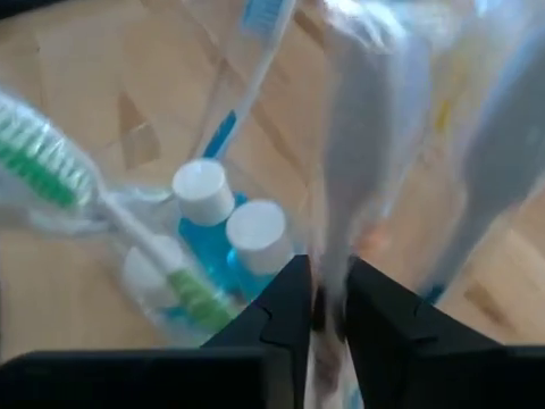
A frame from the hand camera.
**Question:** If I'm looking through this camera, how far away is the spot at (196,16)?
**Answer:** It's 43.2 centimetres away.

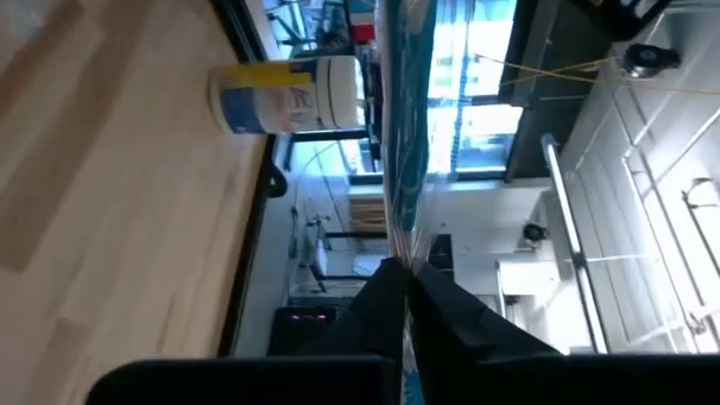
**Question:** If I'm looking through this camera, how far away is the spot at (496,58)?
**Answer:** It's 388.3 centimetres away.

